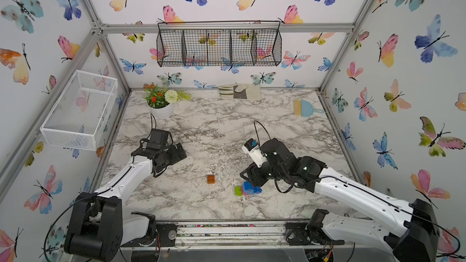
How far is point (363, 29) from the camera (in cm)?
93.6
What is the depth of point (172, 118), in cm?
110.3
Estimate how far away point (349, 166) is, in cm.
95.0
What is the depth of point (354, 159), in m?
0.994
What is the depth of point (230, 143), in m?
1.004
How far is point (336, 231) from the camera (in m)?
0.595
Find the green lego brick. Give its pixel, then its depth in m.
(238, 191), 0.835 m
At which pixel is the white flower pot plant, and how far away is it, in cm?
(160, 100), 98.7 cm
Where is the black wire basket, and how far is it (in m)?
(193, 43), 0.992 m
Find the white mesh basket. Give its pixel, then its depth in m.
(83, 106), 0.894 m
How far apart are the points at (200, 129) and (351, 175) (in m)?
0.721
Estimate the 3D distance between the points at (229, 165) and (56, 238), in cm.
68.4
